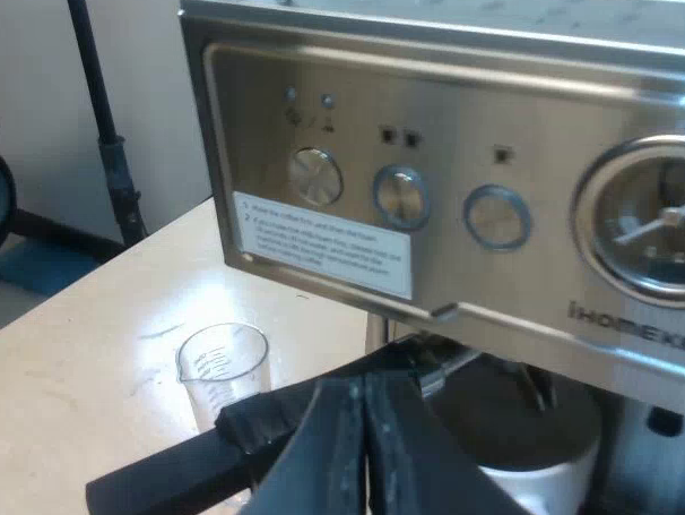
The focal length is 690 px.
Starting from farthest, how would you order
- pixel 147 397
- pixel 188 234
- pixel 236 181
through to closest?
pixel 188 234
pixel 147 397
pixel 236 181

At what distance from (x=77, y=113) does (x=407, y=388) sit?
1.833 m

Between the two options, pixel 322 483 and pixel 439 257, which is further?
pixel 439 257

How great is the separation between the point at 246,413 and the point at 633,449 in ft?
0.631

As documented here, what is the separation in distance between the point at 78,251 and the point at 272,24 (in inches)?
79.89

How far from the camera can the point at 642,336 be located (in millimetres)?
186

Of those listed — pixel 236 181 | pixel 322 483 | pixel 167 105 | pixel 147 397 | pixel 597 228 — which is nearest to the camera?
pixel 322 483

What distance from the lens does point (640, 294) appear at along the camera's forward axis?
181 millimetres

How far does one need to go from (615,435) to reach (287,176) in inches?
8.01

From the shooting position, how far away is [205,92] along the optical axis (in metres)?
0.229

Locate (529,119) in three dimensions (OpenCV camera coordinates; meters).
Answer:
(0.048, -0.035, 0.176)

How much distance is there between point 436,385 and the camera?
0.848 feet

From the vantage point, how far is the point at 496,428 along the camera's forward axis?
286 millimetres

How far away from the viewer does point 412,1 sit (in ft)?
0.634

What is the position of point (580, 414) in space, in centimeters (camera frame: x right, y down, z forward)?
(10.0, 6.6, 29.0)

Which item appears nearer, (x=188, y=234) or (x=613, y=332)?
(x=613, y=332)

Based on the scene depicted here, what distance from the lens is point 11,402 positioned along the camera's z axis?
0.529 m

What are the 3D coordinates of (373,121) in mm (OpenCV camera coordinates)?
(9, -39, 200)

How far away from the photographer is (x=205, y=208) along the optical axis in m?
0.775

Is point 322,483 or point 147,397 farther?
point 147,397

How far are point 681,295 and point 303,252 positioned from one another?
0.119 m

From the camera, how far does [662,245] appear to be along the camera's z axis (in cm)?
17.4

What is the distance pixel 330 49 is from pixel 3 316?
1890mm
